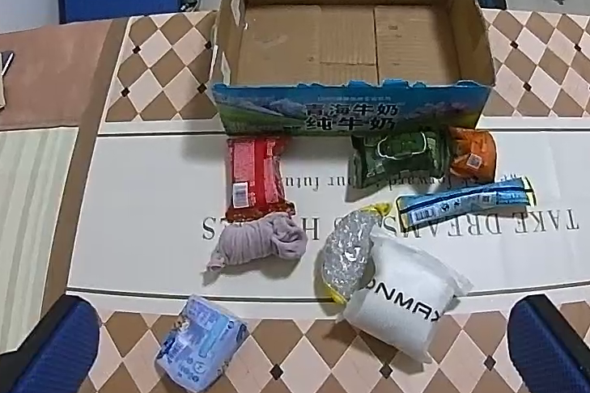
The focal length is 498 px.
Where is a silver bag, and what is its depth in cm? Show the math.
Pixel: (347, 255)
Edges: (333, 299), (357, 210)
Size in the image = sqrt((357 - 333)**2 + (299 - 210)**2) = 92 px
Physical size ~ 10.0 cm
Depth = focal length * physical size / size in the image = 498 * 10.0 / 92 = 54.1 cm
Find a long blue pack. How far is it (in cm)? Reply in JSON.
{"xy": [465, 202], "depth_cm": 54.9}
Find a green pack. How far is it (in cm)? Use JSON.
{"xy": [393, 158], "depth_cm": 56.9}
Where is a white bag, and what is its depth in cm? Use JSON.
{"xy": [404, 305], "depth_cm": 46.3}
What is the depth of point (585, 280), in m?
0.499
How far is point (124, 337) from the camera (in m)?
0.478
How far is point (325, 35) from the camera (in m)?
0.681
